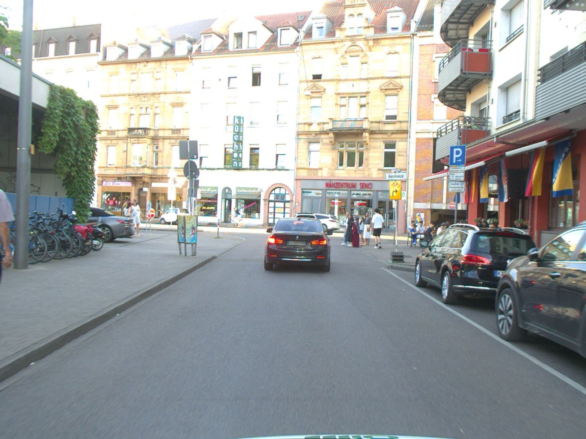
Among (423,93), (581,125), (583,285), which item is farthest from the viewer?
(423,93)

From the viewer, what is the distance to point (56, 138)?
1905 centimetres

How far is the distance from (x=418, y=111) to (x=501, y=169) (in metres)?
30.5

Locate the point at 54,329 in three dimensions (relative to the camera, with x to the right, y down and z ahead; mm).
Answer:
(-2849, 1258, 7220)

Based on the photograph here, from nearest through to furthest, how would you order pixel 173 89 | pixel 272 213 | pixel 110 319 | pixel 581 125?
pixel 110 319, pixel 581 125, pixel 272 213, pixel 173 89

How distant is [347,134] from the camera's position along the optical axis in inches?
2109

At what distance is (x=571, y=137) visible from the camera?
15790 millimetres

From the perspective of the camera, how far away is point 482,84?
23.9 meters

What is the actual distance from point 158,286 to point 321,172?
4358 centimetres

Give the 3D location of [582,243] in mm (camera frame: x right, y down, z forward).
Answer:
(3231, 257, 6464)

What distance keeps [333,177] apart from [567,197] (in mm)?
37197

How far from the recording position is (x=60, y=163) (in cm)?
2026

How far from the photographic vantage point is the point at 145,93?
206 ft

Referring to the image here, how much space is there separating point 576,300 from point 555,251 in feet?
3.42

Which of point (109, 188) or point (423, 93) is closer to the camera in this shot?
point (423, 93)

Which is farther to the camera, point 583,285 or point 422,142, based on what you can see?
point 422,142

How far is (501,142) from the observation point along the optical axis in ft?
61.5

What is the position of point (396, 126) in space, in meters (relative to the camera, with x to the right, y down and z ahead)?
(9.09, -7.80, 51.73)

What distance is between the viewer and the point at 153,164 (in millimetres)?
62208

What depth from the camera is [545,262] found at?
23.6 ft

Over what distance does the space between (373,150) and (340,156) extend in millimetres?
5590

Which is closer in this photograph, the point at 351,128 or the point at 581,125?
the point at 581,125

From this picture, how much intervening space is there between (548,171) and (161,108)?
162ft
